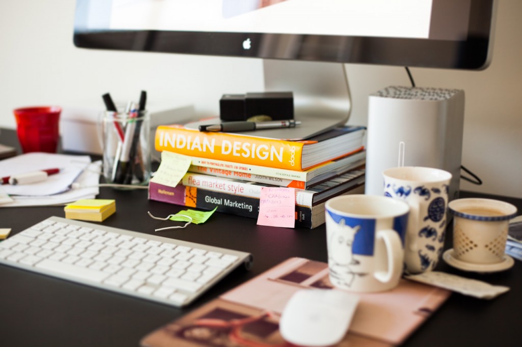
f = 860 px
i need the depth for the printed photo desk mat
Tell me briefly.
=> The camera is 87.5 cm from the printed photo desk mat.
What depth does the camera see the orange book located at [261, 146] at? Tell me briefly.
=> Depth: 110.7 cm.
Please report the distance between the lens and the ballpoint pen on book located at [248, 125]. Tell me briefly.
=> 117.2 cm.
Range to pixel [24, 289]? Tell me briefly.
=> It's about 92.4 cm away.
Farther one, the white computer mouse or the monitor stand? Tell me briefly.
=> My answer is the monitor stand.
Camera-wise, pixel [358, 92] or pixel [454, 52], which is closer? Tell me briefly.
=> Should be pixel [454, 52].
